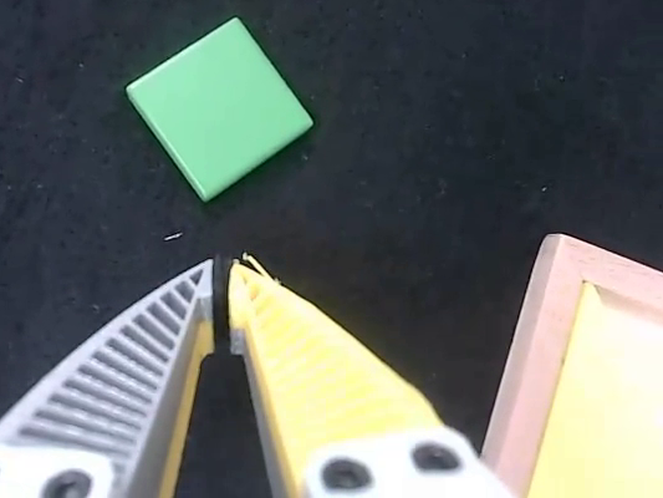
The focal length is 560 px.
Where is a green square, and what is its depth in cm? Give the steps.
Pixel: (219, 107)
Edge pixels: (179, 51), (260, 164)
Size in pixels = √((260 − 179)² + (164 − 51)²) = 139 px
Actual size ≈ 3.6 cm
Depth = focal length × actual size / size in pixels = 560 × 3.6 / 139 = 14.5 cm
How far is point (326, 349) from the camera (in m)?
0.103
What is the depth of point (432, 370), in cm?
15.0
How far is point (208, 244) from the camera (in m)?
0.147
